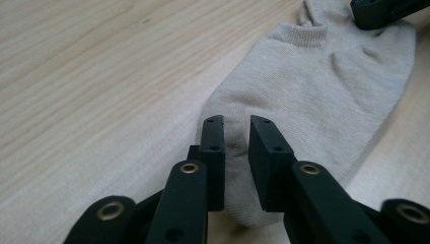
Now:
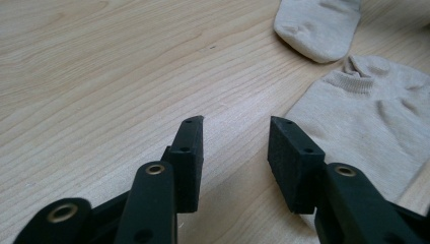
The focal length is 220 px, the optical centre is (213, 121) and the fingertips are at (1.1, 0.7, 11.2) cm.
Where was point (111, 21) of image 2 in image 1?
[17, 3]
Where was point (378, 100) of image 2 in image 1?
[333, 52]
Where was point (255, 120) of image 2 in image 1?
[196, 107]
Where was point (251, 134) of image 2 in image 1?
[193, 122]
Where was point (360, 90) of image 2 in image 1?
[311, 44]
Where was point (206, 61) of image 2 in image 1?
[137, 40]
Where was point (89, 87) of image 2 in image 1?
out of view
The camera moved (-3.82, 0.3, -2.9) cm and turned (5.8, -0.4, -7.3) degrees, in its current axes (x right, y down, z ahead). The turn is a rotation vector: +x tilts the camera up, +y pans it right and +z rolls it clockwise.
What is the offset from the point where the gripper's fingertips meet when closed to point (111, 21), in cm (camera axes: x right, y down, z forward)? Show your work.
Match in image 1: (17, 3)
Lens distortion: small
With the camera's turn undone = (17, 3) rotated by (-5.8, 0.4, 7.3) degrees = (44, 9)
Disparity in x = 44 − 111 = -67 px
Pixels from centre = 44 − 213 = -169 px
Depth = (focal length × move right − pixels from centre × move ahead) ÷ disparity = (220 × (-3.82) − (-169) × (-2.9)) ÷ (-67) = (-840.4 − 490.1) ÷ (-67) = -1330.5 ÷ (-67) = 19.9 cm
Right of the camera ≈ -9.4 cm
Down from the camera ≈ -9.1 cm
From the fingertips = (right, down, depth) − fingertips = (-9.4, -9.1, 19.9) − (1.1, 0.7, 11.2) = (-10.5, -9.8, 8.7) cm
Is that point where the fingertips would close? no
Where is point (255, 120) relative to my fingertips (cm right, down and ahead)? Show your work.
Match in image 1: (196, 107)
Lens distortion: small
With the camera's turn undone = (196, 107) rotated by (-5.8, 0.4, 7.3) degrees = (198, 127)
Disparity in x = 198 − 255 = -57 px
Pixels from centre = 198 − 213 = -15 px
Depth = (focal length × move right − pixels from centre × move ahead) ÷ disparity = (220 × (-3.82) − (-15) × (-2.9)) ÷ (-57) = (-840.4 − 43.5) ÷ (-57) = -883.9 ÷ (-57) = 15.5 cm
Right of the camera = (x − centre x) × depth ÷ focal length = (255 − 213) × 15.5 ÷ 220 = 3.0 cm
Down from the camera = (y − centre y) × depth ÷ focal length = (120 − 121) × 15.5 ÷ 220 = -0.1 cm
From the fingertips = (right, down, depth) − fingertips = (3.0, -0.1, 15.5) − (1.1, 0.7, 11.2) = (1.9, -0.8, 4.3) cm
Is that point where the fingertips would close? no
